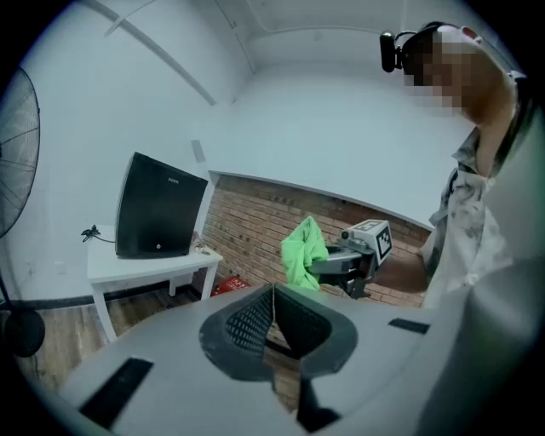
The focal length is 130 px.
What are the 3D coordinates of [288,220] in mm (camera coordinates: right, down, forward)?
(125, 10, 1006)

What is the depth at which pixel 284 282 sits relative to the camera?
0.948 meters

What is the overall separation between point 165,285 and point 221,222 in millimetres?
1003

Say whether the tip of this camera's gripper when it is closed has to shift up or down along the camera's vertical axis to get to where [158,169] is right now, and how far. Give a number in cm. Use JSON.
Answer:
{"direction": "up", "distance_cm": 27.3}

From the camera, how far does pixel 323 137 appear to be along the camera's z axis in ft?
2.731

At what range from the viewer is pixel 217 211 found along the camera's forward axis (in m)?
1.252

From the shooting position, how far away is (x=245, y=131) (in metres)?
1.080

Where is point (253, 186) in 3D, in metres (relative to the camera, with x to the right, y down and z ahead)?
(-0.173, -0.293, 1.145)

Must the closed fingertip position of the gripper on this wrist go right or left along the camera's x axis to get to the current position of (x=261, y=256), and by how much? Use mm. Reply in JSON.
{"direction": "left", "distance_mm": 95}

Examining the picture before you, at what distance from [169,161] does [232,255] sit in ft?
3.400

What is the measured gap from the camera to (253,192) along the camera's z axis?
1140 millimetres

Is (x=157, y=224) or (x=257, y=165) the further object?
(x=257, y=165)

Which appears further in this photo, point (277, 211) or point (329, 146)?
point (277, 211)

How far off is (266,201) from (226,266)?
72.7cm

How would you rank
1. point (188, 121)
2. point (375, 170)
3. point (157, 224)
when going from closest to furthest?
point (157, 224)
point (375, 170)
point (188, 121)

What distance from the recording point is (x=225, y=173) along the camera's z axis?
3.679 ft

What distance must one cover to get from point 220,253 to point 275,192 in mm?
778

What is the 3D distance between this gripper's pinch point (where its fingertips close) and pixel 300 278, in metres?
0.083

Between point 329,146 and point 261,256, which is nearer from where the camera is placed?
point 329,146

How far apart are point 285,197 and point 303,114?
753 mm

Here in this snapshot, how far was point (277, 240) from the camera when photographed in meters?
1.016

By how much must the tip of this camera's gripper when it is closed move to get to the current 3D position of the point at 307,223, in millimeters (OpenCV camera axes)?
(55, -45, 115)

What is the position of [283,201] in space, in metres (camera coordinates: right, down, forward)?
(0.094, -0.143, 1.034)

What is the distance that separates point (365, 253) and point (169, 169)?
775 mm

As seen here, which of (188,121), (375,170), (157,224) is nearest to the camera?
(157,224)

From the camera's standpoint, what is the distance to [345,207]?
87.0 cm

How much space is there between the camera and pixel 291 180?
878 mm
